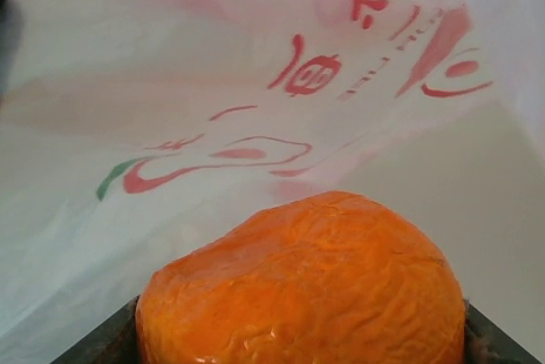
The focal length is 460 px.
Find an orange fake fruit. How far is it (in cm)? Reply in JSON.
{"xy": [310, 331], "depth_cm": 6.5}
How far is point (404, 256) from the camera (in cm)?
7.5
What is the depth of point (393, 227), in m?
0.081
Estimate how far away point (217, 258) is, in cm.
8.0
